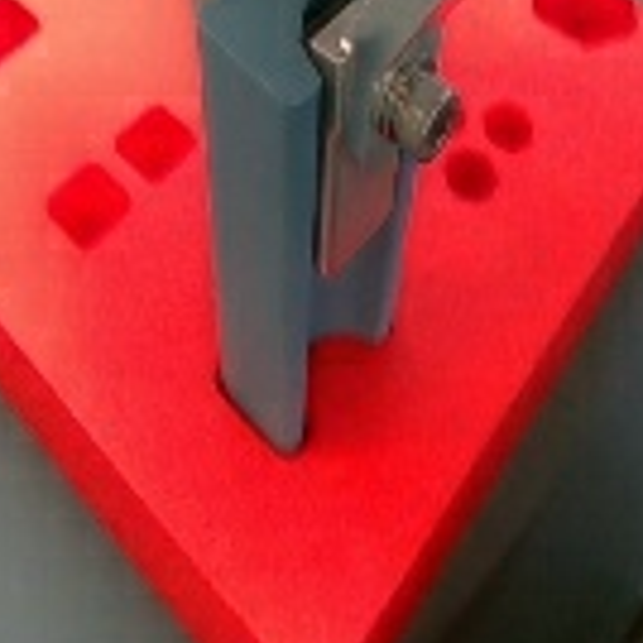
how far away is the spot at (530, 597) from the camera in this shot
20.8 cm
From the camera, how far is the spot at (16, 626)?
19.5 cm
Could you tell me how far apart the spot at (530, 597) and the spot at (496, 21) really are?
13.3 cm
How much farther off is the spot at (496, 21) than the spot at (477, 275)?
4.9 cm
The spot at (26, 583) further away than the spot at (271, 525)? (yes/no)
yes
Estimate how far from the lens the spot at (280, 424) is.
16.2 cm
Length of the straight line joining the spot at (26, 583) and the spot at (280, 424)?
9.1 cm
